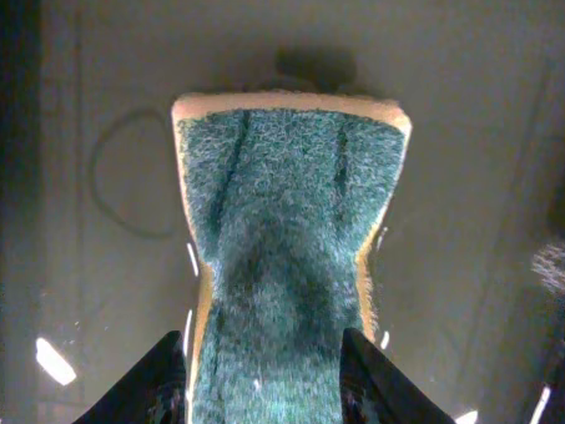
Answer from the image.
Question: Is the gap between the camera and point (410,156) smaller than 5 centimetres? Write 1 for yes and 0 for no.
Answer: 0

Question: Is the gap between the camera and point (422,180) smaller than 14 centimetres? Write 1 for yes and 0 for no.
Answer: 1

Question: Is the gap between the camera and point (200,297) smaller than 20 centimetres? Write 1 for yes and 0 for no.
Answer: 1

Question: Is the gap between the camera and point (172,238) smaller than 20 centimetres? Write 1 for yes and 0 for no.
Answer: 1

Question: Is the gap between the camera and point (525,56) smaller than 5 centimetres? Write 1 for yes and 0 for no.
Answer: 0

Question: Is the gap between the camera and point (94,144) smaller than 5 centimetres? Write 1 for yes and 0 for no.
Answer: 0

